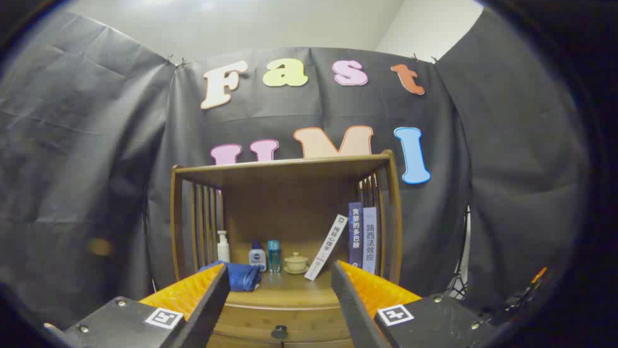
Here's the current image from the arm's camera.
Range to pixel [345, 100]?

995 millimeters

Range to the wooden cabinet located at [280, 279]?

562 millimeters

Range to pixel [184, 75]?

1011 millimeters

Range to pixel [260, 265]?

641 millimeters

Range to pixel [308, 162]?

474 millimeters

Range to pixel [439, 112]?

980 millimeters

